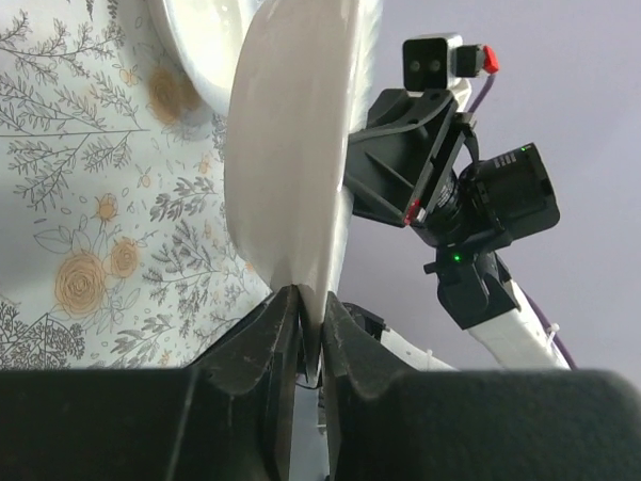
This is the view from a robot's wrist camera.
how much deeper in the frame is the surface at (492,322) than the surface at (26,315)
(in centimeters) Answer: 17.6
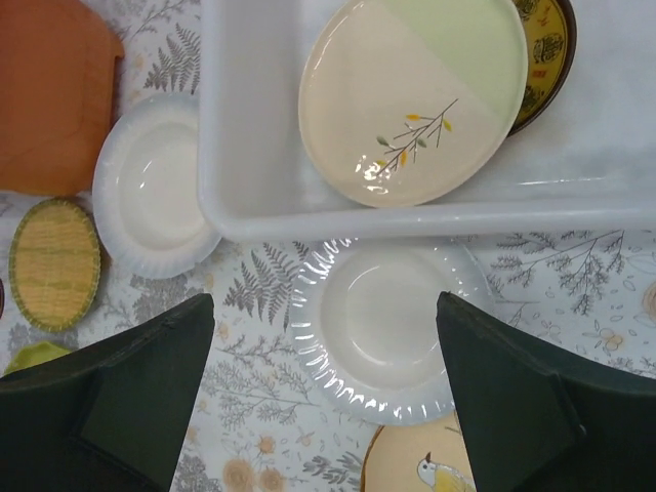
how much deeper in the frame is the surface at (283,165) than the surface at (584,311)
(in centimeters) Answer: 7.3
